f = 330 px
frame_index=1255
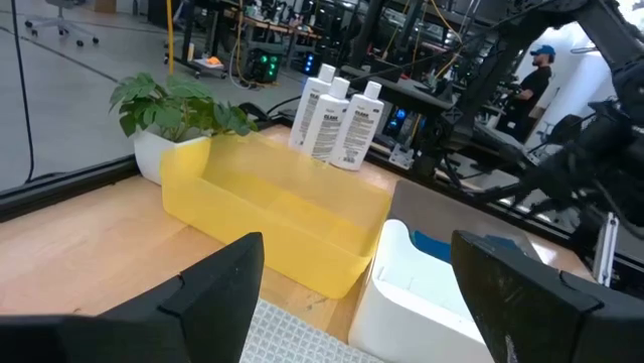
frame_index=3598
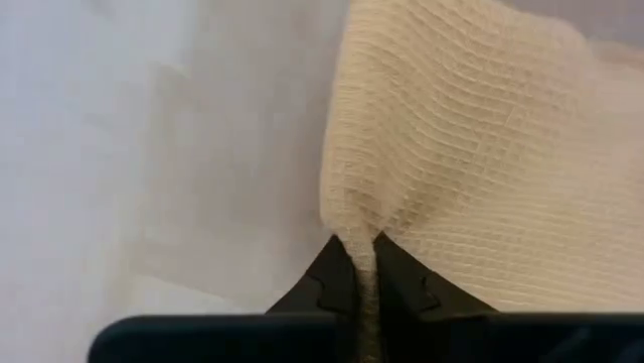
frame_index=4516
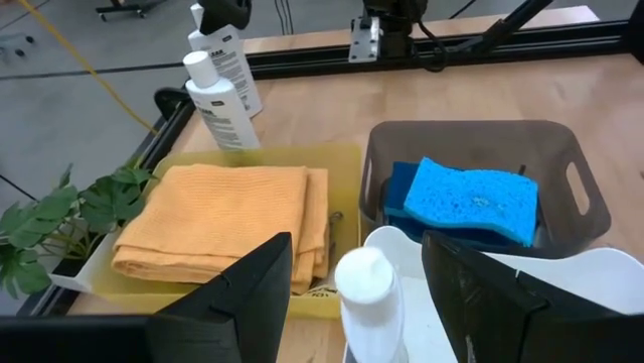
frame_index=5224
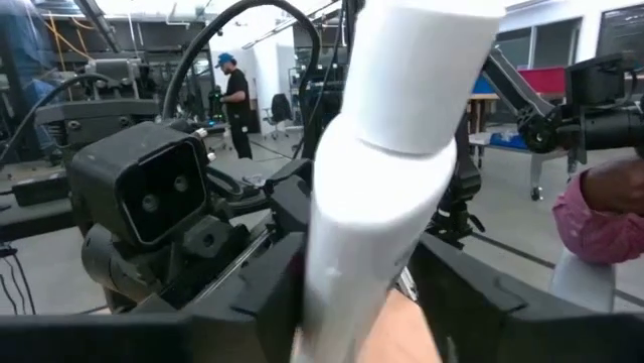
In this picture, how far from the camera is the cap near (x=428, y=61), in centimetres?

5.4

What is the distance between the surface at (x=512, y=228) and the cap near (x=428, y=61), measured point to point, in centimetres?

287.7

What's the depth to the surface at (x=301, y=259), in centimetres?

9.5

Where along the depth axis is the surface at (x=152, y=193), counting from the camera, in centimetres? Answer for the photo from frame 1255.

39.6

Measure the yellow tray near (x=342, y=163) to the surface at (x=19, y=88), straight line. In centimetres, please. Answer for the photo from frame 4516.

380.2

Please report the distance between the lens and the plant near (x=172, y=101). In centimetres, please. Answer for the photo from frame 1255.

36.0

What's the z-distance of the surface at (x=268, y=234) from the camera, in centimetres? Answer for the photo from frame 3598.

14.7

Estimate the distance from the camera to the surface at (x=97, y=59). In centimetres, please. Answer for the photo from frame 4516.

297.0

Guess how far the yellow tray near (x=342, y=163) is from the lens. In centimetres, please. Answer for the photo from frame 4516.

38.6

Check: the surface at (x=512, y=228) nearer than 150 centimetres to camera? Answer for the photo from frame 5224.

no

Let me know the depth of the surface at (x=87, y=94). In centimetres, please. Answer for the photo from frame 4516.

258.3

